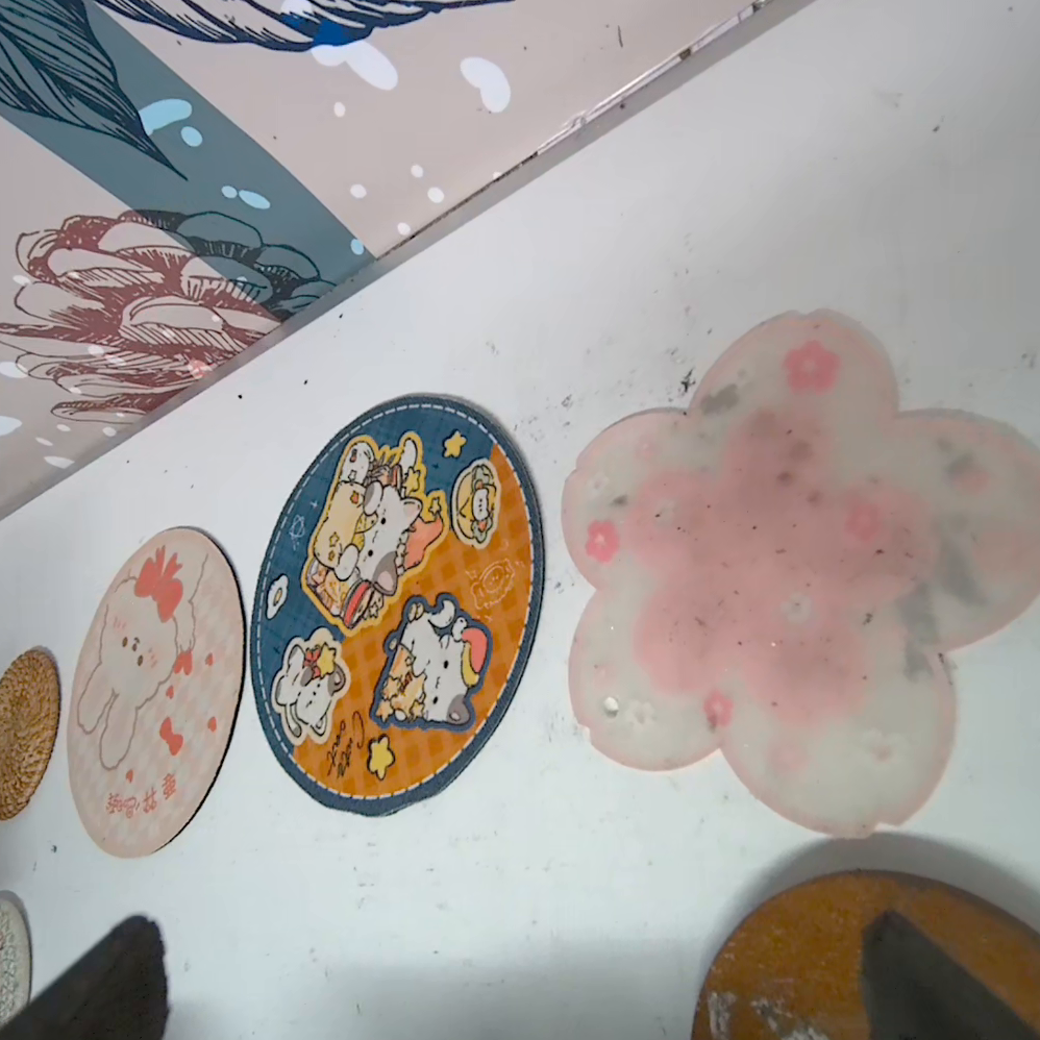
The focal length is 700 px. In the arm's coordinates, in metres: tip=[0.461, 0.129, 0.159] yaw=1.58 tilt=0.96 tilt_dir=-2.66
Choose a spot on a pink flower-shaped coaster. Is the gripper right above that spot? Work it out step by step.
Pink flower-shaped coaster: at (803, 538)
Where the gripper would land: (773, 889)
Offset right in the image: about 0.021 m
Offset up in the image: about 0.097 m
Image right, in the arm's axes = (cos(yaw), sin(yaw)) = (cos(1.58), sin(1.58)) = (-0.009, 1.000)
Image up, in the arm's axes = (-sin(yaw), cos(yaw)) = (-1.000, -0.009)
Move = offset right * image right + offset up * image up = 0.021 * (-0.009, 1.000) + 0.097 * (-1.000, -0.009) = (-0.097, 0.020) m
Goal = tip + move = (0.461, 0.129) + (-0.097, 0.020) = (0.364, 0.149) m
Length of the move = sqrt((-0.097)^2 + 0.020^2) = 0.099 m
Lined up (within 0.02 m)? 0.099 >= 0.02, so no
